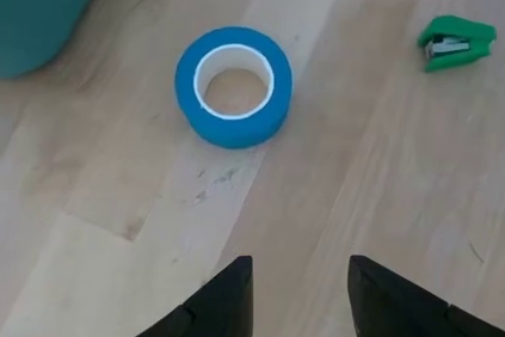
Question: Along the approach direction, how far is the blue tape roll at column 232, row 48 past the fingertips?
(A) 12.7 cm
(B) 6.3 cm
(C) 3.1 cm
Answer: A

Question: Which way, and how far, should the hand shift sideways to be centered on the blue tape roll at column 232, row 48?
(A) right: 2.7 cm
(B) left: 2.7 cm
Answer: B

